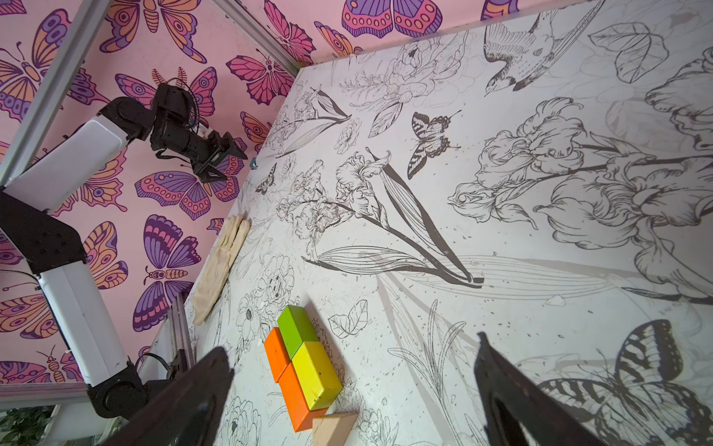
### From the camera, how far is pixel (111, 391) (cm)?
42.5 centimetres

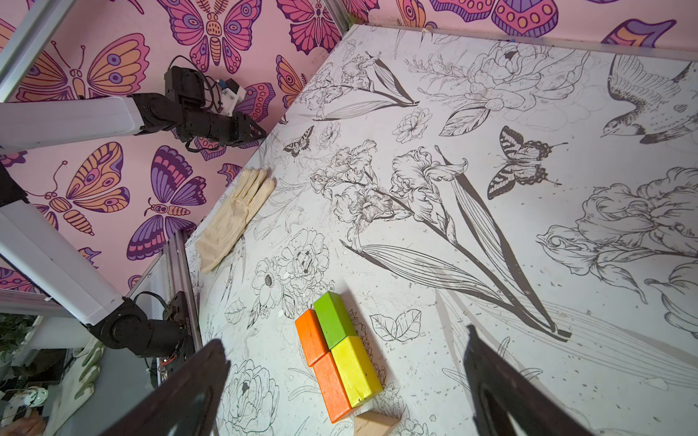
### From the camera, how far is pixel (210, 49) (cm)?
55.8 centimetres

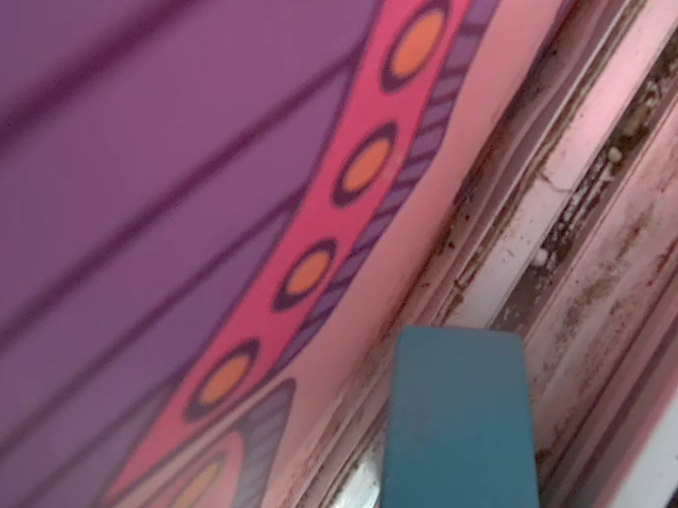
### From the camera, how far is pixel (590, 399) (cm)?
10.0 centimetres

